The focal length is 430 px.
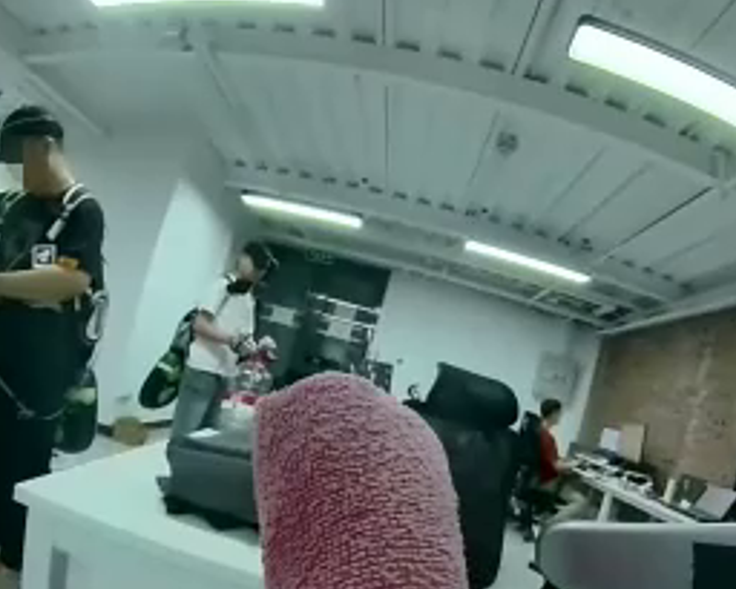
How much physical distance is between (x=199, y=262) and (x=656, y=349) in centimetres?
489.7

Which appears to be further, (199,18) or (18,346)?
(199,18)

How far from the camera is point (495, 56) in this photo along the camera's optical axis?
2.292 m

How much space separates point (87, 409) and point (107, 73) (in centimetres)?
293.1

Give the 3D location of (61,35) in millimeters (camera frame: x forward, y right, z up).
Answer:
(2632, -2120, 1953)

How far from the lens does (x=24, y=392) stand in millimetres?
1130

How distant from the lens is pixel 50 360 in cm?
117.6

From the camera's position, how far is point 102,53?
2575 mm

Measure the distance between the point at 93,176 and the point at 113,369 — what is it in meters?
1.798

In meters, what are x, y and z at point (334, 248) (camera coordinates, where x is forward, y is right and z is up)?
(5.030, -0.373, 0.530)

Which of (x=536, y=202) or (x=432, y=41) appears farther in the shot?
(x=536, y=202)

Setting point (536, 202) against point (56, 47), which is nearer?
point (56, 47)

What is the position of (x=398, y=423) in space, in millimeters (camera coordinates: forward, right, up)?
(96, 7, -29)

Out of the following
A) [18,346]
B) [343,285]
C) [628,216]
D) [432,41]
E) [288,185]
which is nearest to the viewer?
[18,346]

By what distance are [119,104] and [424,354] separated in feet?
12.847

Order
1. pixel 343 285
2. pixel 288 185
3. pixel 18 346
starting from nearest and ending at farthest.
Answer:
pixel 18 346, pixel 288 185, pixel 343 285

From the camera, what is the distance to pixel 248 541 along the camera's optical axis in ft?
1.779

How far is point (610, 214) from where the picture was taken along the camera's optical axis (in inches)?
135.24

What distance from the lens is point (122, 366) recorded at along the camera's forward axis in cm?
337.1

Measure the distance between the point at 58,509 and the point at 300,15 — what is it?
8.710 feet

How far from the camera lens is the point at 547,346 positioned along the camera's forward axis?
4846mm

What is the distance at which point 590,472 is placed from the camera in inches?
140.88

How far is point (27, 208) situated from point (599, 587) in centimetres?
163.0
